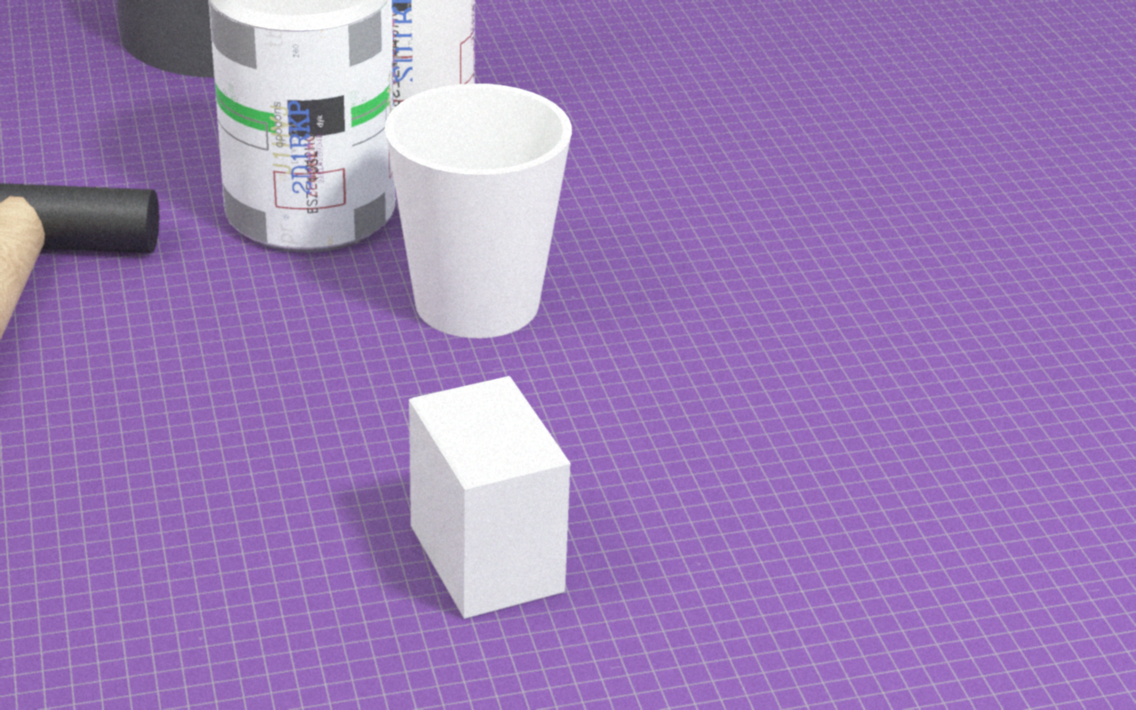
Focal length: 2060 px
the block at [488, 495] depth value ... 664 millimetres
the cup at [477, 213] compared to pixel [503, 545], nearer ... pixel [503, 545]
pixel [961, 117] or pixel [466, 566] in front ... pixel [466, 566]
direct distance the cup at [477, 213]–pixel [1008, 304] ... 233 millimetres
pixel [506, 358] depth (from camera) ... 817 millimetres
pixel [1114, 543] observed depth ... 734 millimetres
